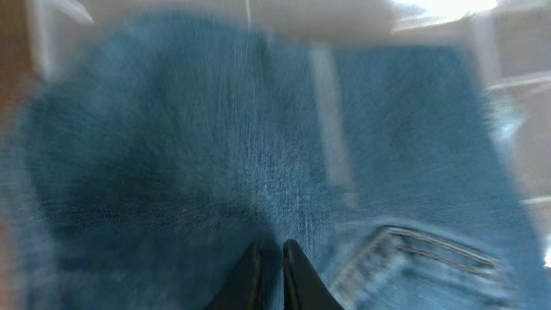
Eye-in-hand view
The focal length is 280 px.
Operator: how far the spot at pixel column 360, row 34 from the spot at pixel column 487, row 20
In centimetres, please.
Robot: 11.7 centimeters
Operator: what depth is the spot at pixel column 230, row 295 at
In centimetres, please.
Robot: 6.0 centimeters
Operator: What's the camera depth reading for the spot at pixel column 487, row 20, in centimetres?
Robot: 24.9 centimeters
